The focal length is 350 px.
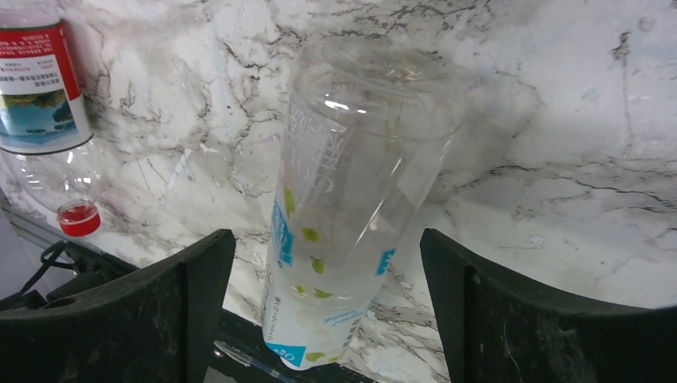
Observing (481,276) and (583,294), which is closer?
(481,276)

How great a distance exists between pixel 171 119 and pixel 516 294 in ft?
0.816

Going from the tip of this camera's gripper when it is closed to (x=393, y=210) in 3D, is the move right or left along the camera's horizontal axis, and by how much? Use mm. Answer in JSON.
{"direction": "right", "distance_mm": 26}

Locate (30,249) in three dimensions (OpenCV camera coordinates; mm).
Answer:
(-537, 96, 592)

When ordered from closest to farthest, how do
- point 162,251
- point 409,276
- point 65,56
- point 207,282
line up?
point 207,282 < point 409,276 < point 65,56 < point 162,251

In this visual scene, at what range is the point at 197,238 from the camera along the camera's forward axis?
30.7 cm

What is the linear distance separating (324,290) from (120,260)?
0.377m

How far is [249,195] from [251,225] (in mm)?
27

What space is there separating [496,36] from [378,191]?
76mm

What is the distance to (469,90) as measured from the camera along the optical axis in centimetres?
14.5

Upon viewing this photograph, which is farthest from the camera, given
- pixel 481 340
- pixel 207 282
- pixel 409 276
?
pixel 409 276

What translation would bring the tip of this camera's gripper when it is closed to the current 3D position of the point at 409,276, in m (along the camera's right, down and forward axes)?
(0.048, 0.031, 0.059)

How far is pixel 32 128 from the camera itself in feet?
0.831

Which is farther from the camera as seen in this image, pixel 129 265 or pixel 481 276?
pixel 129 265

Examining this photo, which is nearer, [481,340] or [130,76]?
[481,340]

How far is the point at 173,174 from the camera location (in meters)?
0.280

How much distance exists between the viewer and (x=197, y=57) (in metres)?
0.210

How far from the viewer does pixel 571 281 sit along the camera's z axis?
6.32 inches

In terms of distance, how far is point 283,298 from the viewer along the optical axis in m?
0.169

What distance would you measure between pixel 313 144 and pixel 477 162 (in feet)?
0.270

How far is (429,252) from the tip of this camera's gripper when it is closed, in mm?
44

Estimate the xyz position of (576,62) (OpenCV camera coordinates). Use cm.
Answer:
(8.5, -4.7, 12.3)

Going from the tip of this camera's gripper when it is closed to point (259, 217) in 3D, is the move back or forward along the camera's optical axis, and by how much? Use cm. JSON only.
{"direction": "forward", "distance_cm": 10.2}

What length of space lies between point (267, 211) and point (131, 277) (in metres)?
0.150

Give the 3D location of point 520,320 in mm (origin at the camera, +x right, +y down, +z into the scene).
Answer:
(37, 26, 70)

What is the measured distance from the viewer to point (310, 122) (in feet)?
0.372

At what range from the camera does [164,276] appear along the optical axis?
0.304 ft
